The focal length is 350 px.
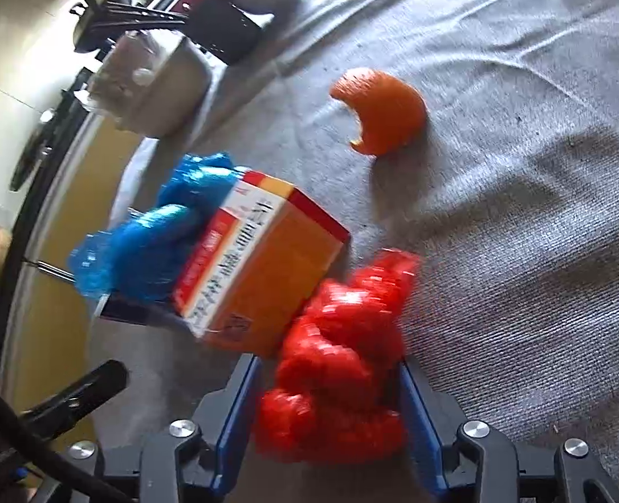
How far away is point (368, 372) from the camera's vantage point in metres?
0.104

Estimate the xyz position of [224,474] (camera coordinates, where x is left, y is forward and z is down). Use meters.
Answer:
(0.020, 0.067, 0.051)

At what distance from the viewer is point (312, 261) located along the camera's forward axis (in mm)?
171

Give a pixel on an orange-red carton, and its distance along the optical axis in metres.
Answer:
(263, 267), 0.157 metres

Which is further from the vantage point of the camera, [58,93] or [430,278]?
[58,93]

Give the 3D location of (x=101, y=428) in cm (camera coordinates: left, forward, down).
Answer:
(23.7, 30.9, 19.4)

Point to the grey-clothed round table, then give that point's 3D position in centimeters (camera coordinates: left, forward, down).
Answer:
(576, 238), at (-10.1, 10.5, -0.6)

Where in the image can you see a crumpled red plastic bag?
(337, 352)

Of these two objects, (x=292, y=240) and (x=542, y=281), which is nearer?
(x=542, y=281)

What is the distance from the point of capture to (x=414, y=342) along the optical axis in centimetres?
13.9

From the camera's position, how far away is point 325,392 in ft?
0.337

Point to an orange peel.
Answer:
(382, 107)

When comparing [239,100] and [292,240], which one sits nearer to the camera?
[292,240]

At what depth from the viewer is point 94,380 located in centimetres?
13.3

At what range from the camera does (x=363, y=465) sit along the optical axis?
0.128 meters

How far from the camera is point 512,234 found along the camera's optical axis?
5.01 inches

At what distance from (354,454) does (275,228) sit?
9.8 cm

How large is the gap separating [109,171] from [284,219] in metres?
0.645

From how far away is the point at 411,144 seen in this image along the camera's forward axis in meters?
0.179

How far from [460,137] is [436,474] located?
15.3 centimetres

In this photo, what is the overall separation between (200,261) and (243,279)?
3.6 cm

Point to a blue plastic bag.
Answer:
[149, 238]
